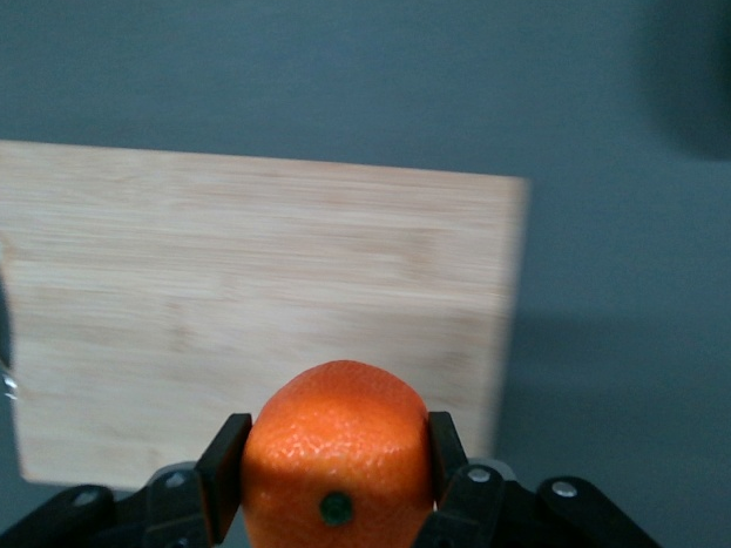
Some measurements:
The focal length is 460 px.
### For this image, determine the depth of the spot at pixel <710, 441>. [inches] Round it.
13 inches

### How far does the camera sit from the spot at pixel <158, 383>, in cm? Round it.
31 centimeters

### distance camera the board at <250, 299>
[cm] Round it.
30 centimeters

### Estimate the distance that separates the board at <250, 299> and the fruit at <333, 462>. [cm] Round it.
19 centimeters

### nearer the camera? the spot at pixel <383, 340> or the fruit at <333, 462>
the fruit at <333, 462>

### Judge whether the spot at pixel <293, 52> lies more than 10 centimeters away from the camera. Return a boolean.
true

